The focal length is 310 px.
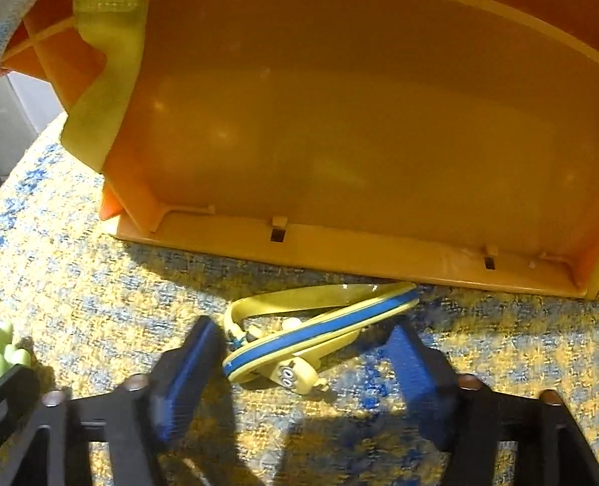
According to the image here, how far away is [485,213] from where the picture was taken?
0.102m

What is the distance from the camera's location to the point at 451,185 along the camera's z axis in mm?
95

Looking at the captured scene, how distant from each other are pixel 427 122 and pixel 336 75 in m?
0.029

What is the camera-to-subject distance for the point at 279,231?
12.3cm

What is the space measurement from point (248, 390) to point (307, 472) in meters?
0.035

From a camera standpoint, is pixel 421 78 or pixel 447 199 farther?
pixel 447 199

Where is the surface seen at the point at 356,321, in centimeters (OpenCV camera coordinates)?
(1.7, 2.4, 9.2)

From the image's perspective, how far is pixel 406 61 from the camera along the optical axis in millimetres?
64

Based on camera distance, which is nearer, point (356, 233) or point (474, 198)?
point (474, 198)

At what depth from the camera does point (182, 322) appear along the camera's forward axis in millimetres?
109

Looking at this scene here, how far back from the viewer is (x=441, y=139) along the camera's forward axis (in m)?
0.081

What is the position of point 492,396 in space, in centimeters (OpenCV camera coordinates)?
(5.1, 4.2, 6.3)

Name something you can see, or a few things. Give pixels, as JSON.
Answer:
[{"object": "orange crate", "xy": [373, 122]}]

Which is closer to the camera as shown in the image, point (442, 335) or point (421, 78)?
point (421, 78)

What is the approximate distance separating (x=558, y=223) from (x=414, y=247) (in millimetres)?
68

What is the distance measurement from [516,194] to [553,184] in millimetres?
16

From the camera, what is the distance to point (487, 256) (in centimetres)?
11.5

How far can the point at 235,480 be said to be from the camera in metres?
0.080
